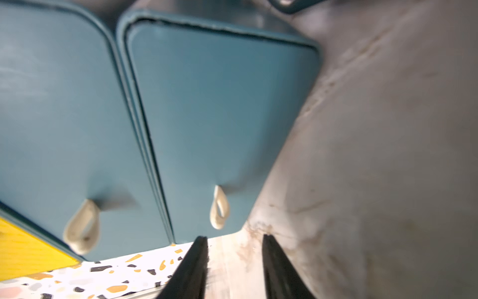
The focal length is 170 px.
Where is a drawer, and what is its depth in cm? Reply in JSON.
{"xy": [223, 70], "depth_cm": 6.1}
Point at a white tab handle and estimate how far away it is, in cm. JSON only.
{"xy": [82, 228], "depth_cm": 8.7}
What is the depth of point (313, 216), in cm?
8.1
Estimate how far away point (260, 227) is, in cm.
14.4
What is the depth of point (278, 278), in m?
0.065
